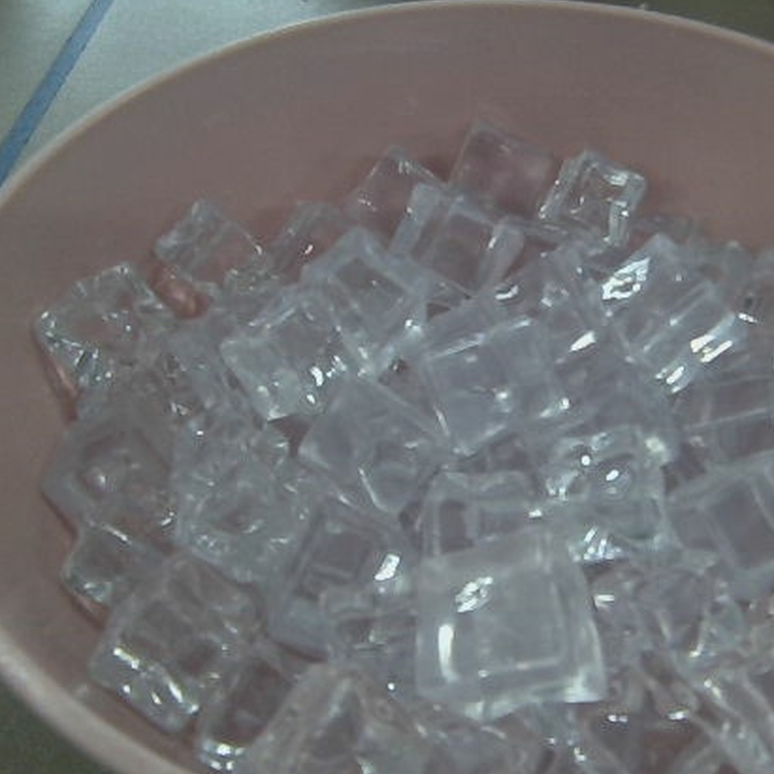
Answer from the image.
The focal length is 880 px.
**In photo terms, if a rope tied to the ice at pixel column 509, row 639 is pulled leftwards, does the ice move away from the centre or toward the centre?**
toward the centre

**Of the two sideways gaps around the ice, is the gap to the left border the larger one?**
yes

